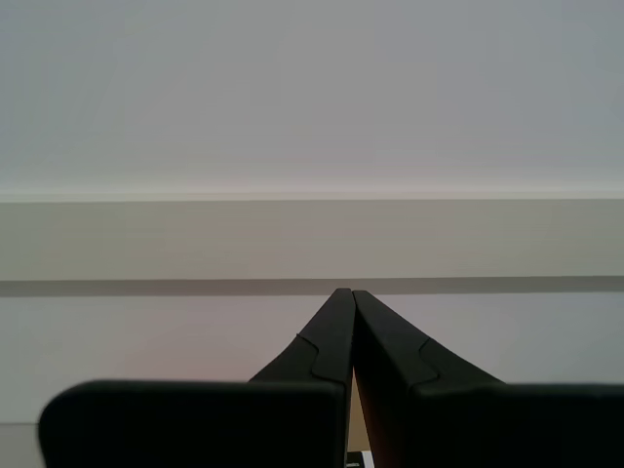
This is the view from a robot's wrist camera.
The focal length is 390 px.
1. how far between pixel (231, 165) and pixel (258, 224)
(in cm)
roughly 5.5 cm
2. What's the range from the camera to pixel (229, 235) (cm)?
roughly 32.2 cm
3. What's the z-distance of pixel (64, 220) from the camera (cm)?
roughly 29.0 cm
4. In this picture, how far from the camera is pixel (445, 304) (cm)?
roughly 37.2 cm
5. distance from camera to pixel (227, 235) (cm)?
roughly 32.2 cm
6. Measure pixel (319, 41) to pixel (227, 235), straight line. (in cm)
roughly 17.3 cm
